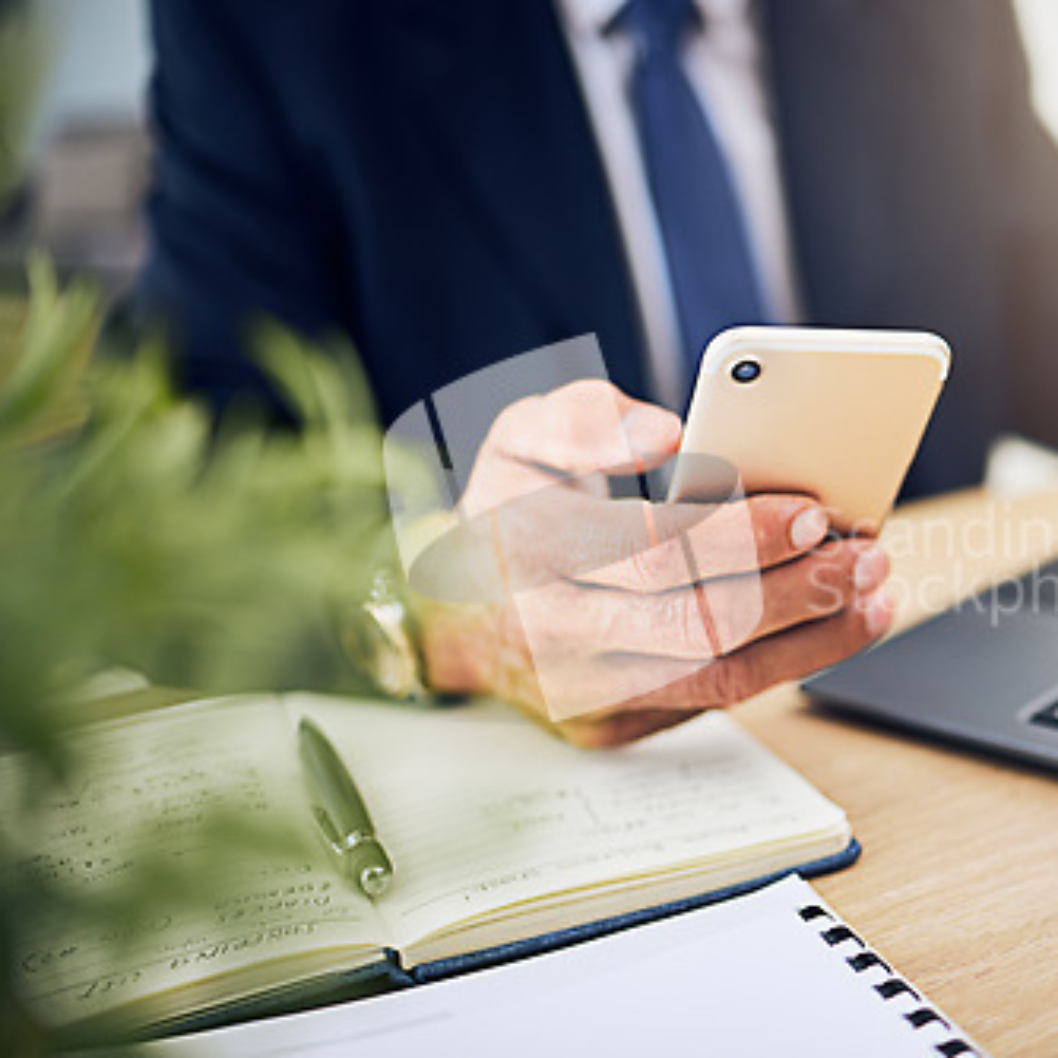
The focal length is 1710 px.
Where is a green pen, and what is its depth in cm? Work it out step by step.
Pixel: (343, 815)
Endpoints: (302, 717), (378, 894)
Size in pixels = √((378 − 302)² + (894 − 717)²) = 193 px
Real size ≈ 6.0 cm
Distance = focal length × real size ÷ size in pixels = 1710 × 6.0 ÷ 193 = 53.2 cm
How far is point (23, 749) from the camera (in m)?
0.32
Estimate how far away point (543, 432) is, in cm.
57.9
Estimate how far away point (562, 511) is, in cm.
56.6
